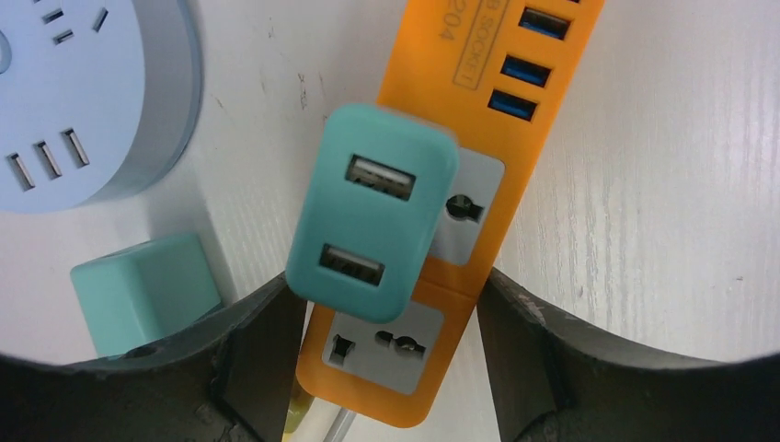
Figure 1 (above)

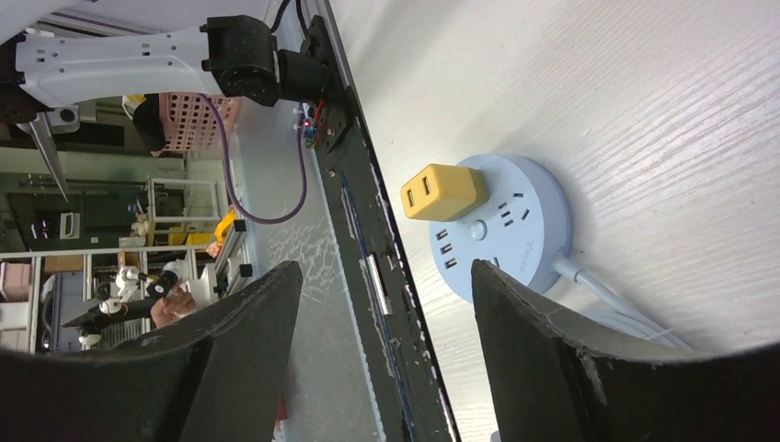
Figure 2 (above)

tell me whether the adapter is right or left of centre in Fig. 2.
right
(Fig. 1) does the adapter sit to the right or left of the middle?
left
